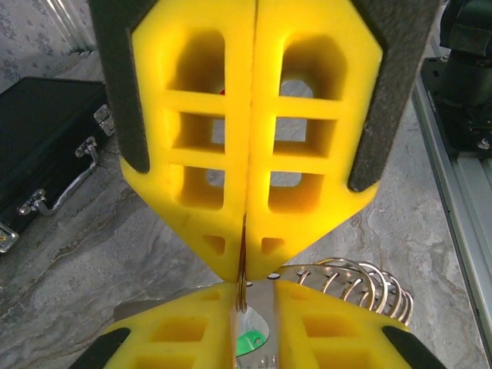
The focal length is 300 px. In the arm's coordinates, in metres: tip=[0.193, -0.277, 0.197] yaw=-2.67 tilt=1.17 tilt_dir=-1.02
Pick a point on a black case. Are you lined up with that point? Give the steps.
Black case: pixel (55, 121)
Going straight down, the gripper lands at: (254, 298)
Offset right in the picture ~ -0.281 m
Offset up in the picture ~ 0.285 m
Picture right, in the arm's axes = (cos(yaw), sin(yaw)) = (cos(-2.67), sin(-2.67)) = (-0.891, -0.454)
Picture up, in the arm's axes = (-sin(yaw), cos(yaw)) = (0.454, -0.891)
Move = offset right * picture right + offset up * picture up = -0.281 * (-0.891, -0.454) + 0.285 * (0.454, -0.891) = (0.380, -0.126) m
Target = tip + move = (0.193, -0.277) + (0.380, -0.126) = (0.573, -0.403) m
Distance to move = sqrt(0.380**2 + (-0.126)**2) = 0.400 m
Lined up (within 0.02 m)? 0.400 >= 0.02, so no
